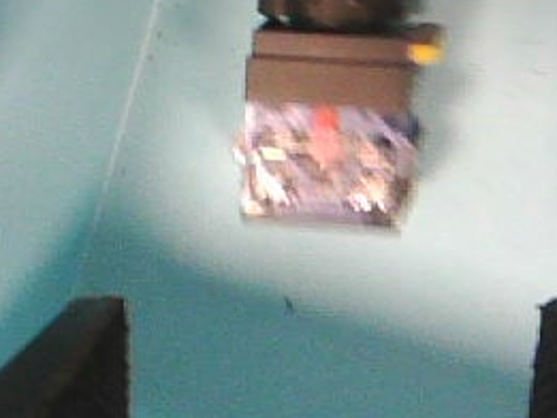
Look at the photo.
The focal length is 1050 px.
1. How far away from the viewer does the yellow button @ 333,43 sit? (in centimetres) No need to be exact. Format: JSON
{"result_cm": 20}
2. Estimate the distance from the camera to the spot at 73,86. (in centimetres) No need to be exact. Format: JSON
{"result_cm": 21}
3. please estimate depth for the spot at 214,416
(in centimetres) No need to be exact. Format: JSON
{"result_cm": 25}
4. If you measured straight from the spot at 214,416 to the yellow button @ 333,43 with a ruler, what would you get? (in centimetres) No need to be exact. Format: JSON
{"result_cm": 10}
